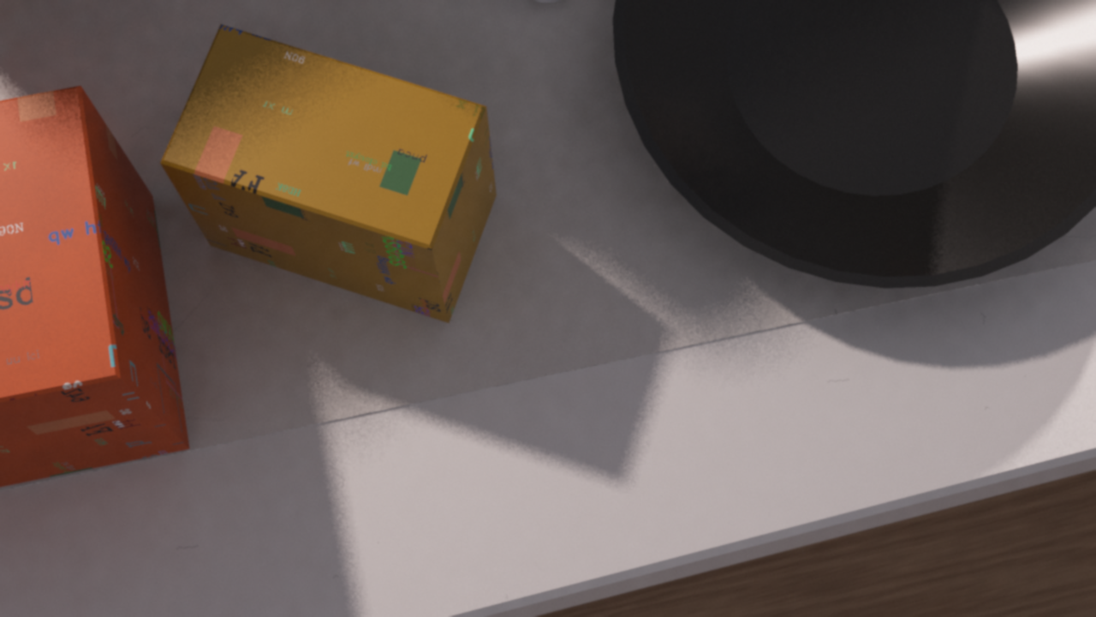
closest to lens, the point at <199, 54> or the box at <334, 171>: box at <334, 171>
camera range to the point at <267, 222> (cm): 41.0
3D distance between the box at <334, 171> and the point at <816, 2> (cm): 15.1
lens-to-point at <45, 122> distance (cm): 38.2
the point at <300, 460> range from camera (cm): 43.3
